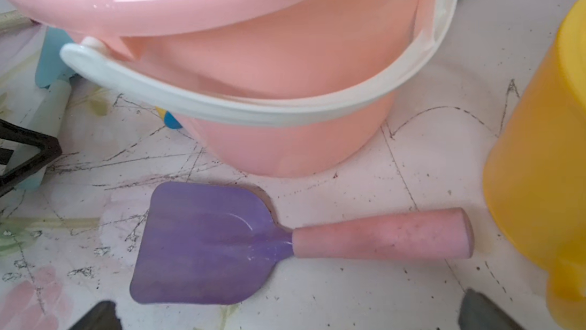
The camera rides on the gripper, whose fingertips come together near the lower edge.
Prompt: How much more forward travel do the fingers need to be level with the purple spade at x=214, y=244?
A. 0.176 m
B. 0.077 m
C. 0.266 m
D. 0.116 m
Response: D.

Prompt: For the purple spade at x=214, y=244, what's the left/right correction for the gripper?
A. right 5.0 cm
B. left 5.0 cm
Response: B.

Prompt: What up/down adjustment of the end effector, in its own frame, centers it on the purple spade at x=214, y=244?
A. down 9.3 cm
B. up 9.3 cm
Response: A.

